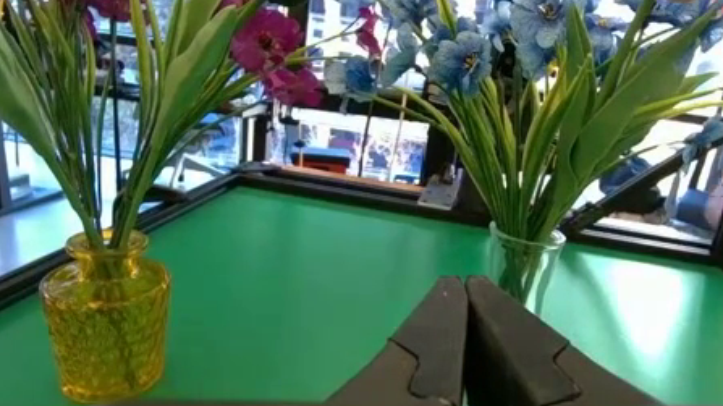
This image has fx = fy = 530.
What depth does the camera see the spot at pixel (x=4, y=8) at? Use cm.
Answer:
30.6
Which one is closer to the lens, the spot at pixel (x=382, y=308) or the spot at pixel (x=547, y=261), in this image?
Answer:
spot at pixel (x=547, y=261)
What's the range from the camera to the spot at pixel (x=652, y=249)? Use cm.
Answer:
71.5
please estimate depth for the spot at pixel (x=222, y=194)
Use cm.
Answer:
77.1
Less than 60 cm from the camera: is that where the spot at pixel (x=143, y=154) is?
Answer:
Yes
How long would a straight line from the spot at pixel (x=4, y=8) to the spot at pixel (x=667, y=279) be? Use cm.
Answer:
70.4
Need depth of the spot at pixel (x=667, y=279) from the camera. Use cm.
Answer:
63.5
